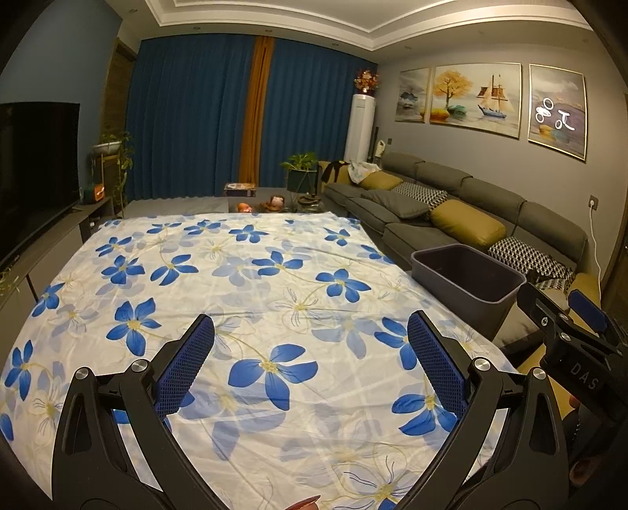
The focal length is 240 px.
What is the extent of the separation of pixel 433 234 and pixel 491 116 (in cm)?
140.6

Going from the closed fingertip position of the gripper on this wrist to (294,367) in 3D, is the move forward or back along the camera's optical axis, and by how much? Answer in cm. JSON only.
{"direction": "forward", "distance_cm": 13.1}

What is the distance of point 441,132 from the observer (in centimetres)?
217.2

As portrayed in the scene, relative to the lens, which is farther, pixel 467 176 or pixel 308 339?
pixel 467 176

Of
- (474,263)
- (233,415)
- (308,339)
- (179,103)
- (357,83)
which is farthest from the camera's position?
(357,83)

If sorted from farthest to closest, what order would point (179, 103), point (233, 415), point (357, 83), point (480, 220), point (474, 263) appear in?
point (357, 83) → point (179, 103) → point (480, 220) → point (474, 263) → point (233, 415)

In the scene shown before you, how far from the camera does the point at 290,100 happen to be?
2920mm

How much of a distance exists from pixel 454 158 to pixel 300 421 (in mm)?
2678

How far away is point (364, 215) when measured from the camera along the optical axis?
2041 mm

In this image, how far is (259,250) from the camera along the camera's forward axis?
519mm

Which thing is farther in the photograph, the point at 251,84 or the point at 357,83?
the point at 357,83

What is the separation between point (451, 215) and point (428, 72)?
2.004m

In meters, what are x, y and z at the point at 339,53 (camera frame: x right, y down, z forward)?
(0.437, -3.021, 2.740)

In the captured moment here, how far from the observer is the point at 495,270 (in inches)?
18.48

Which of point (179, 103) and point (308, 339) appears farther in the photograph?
point (179, 103)

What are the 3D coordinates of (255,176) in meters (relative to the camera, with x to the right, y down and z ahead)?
(-0.800, -1.047, 3.253)

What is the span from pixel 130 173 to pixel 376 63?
417.6 centimetres

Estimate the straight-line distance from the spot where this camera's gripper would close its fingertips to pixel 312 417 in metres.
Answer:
0.156

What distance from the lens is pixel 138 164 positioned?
2.531m

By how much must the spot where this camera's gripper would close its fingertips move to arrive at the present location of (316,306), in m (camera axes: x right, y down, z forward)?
(0.008, 0.055, 0.244)

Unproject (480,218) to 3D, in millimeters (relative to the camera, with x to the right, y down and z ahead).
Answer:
(1306, -241, 1503)

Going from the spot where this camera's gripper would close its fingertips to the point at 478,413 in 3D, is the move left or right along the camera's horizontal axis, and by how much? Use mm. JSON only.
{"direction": "right", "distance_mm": 47}

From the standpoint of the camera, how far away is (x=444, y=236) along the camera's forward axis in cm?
166.3

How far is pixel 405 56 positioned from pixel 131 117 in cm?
391.9

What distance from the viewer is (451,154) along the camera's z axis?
83.19 inches

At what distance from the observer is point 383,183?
2.498 meters

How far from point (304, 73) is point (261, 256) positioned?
3.434 meters
